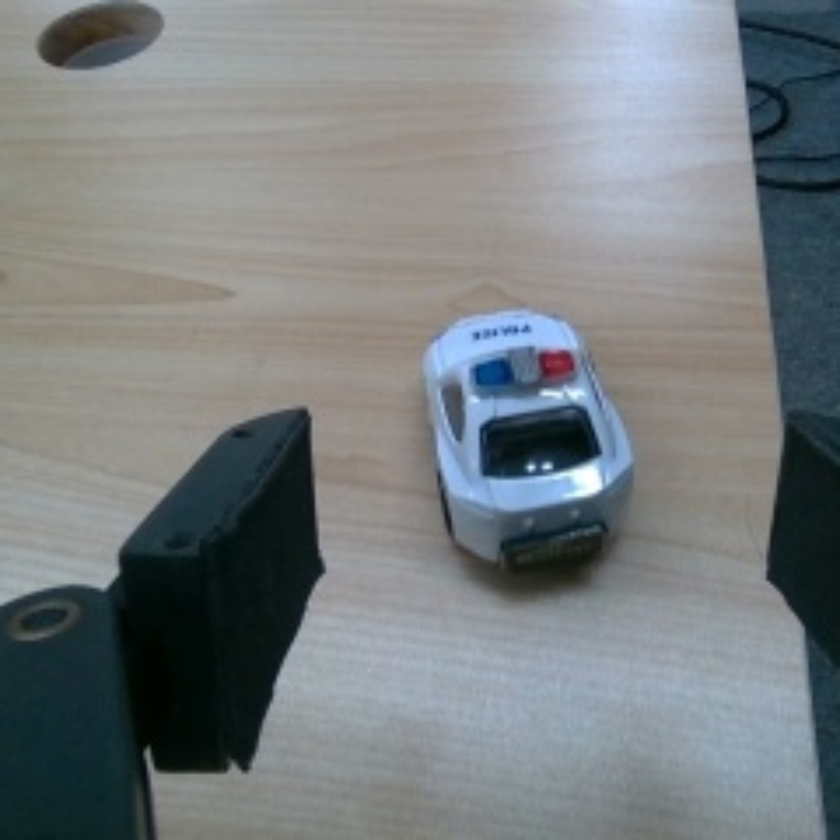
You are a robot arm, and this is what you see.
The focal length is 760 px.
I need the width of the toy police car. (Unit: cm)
3.8 cm
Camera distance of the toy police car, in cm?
15.3 cm
